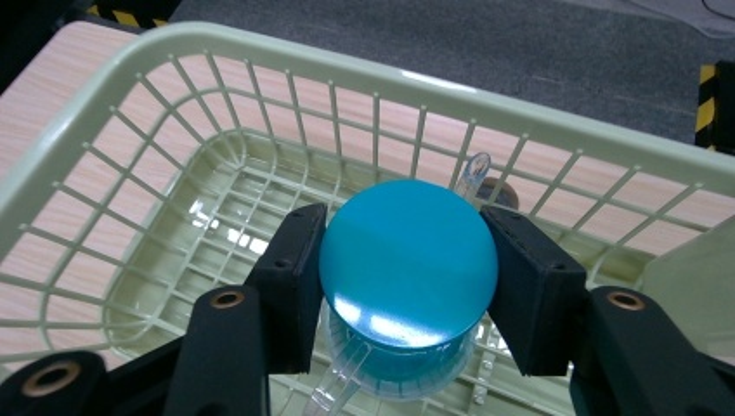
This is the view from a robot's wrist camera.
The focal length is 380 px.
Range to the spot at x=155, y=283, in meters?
0.300 meters
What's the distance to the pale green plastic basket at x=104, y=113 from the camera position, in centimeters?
22.9 centimeters
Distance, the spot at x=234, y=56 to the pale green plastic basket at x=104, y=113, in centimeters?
8.6 centimeters
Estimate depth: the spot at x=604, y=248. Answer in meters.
0.270 meters
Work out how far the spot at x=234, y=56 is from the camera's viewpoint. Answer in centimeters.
24.0 centimeters
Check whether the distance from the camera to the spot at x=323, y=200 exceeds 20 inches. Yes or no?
no
